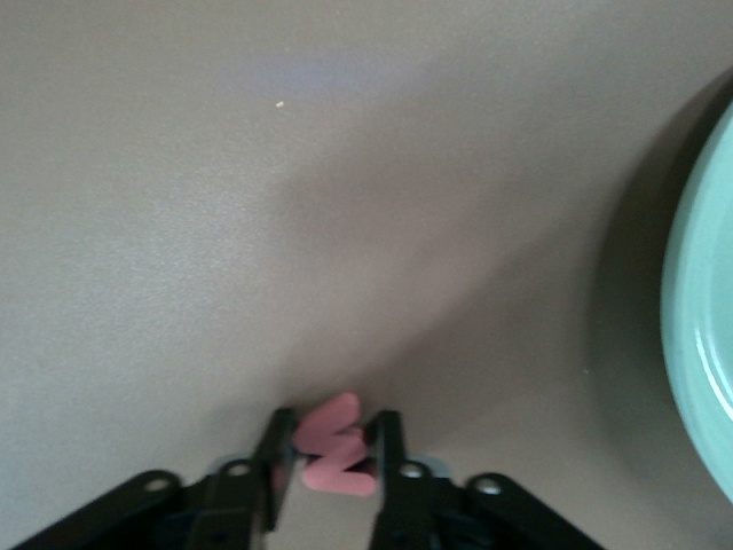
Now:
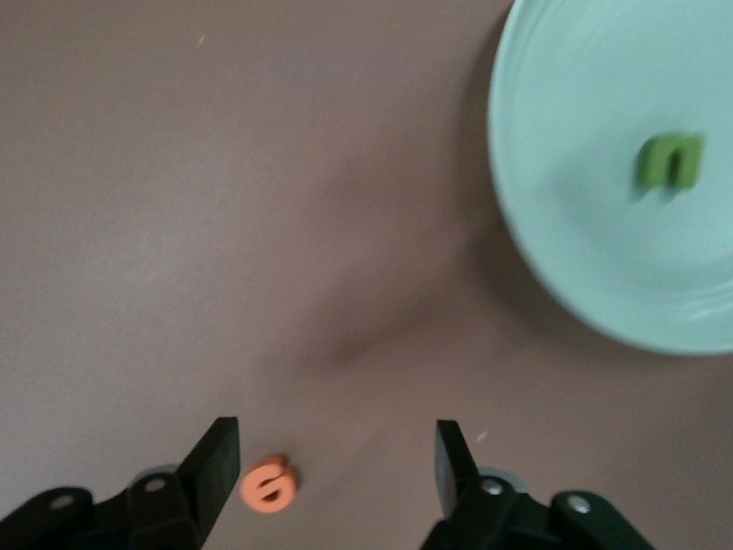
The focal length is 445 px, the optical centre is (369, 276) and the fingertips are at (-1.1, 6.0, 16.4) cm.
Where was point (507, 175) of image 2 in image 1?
[698, 322]
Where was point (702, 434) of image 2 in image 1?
out of view
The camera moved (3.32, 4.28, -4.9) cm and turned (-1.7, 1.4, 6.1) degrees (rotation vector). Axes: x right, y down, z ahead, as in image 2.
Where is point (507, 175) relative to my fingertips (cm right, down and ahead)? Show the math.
Same point in image 1: (698, 322)
Lens distortion: small
With the camera's turn undone = (698, 322) rotated by (1.7, -1.4, -6.1) degrees = (683, 274)
Shift in x = 683 − 507 = 176 px
Pixels from centre = 683 − 369 = 314 px
Depth = (focal length × move right − pixels from centre × move ahead) / shift = (445 × 3.32 − 314 × (-4.9)) / 176 = (1477.4 − (-1538.6)) / 176 = 3016 / 176 = 17.1 cm
Right of the camera = (x − centre x) × depth / focal length = (507 − 369) × 17.1 / 445 = 5.3 cm
Down from the camera = (y − centre y) × depth / focal length = (175 − 276) × 17.1 / 445 = -3.9 cm
From the fingertips = (right, down, depth) − fingertips = (5.3, -3.9, 17.1) − (-1.1, 6.0, 16.4) = (6.4, -9.9, 0.7) cm
Would the fingertips close on that exact spot? no
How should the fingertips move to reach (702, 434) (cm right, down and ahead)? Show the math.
Same point in image 1: out of view, so can't triangulate
Depth ≈ 22.6 cm
Right of the camera ≈ 17.2 cm
Down from the camera ≈ 8.1 cm
From the fingertips = (right, down, depth) − fingertips = (17.2, 8.1, 22.6) − (-1.1, 6.0, 16.4) = (18.3, 2.1, 6.2) cm
Would the fingertips close on that exact spot? no
